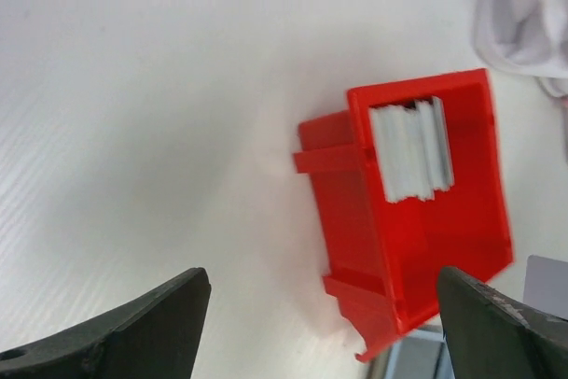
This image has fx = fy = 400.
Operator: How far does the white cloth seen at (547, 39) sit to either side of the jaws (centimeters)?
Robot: right: 19.7 cm
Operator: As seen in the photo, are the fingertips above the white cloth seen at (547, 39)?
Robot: no
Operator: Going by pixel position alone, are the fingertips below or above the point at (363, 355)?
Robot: above
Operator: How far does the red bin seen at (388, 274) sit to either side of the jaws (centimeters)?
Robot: right: 3.7 cm
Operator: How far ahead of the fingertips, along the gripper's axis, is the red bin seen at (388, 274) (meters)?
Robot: about 0.045 m
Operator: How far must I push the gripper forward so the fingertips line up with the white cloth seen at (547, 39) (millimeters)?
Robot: about 268 mm
